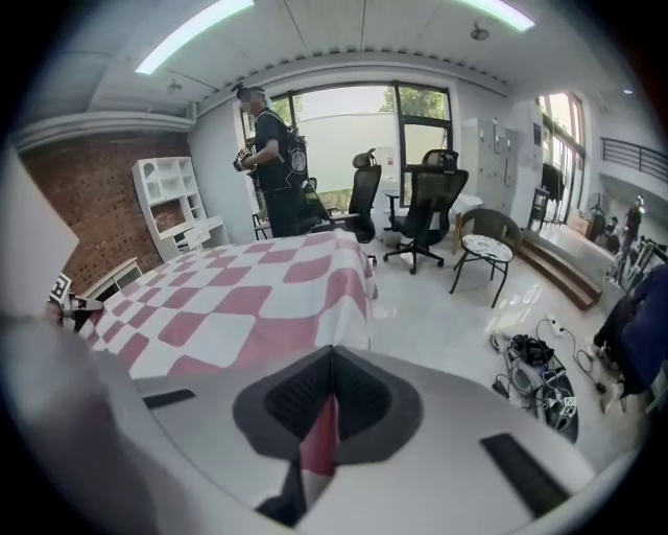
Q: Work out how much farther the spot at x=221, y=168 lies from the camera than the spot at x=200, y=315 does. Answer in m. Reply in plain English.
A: 1.96 m behind.
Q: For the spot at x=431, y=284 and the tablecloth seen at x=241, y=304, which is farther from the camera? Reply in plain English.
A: The spot at x=431, y=284, by depth.
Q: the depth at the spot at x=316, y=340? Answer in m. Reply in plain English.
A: Around 0.15 m.
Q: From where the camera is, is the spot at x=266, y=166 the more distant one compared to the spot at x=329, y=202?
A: no
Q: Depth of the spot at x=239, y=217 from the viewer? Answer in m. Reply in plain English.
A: 2.63 m from the camera.
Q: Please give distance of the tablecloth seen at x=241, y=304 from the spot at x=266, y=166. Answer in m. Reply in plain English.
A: 1.18 m or so.
